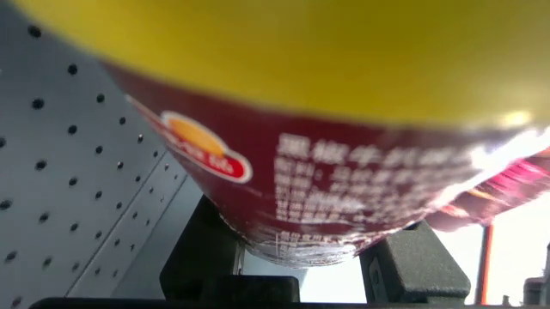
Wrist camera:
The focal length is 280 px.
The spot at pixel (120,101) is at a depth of 187 mm.
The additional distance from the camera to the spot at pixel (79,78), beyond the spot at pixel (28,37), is 27 mm.
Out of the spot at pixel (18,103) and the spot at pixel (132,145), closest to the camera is the spot at pixel (18,103).
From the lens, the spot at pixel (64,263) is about 191 mm away.
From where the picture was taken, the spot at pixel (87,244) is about 203 mm away.
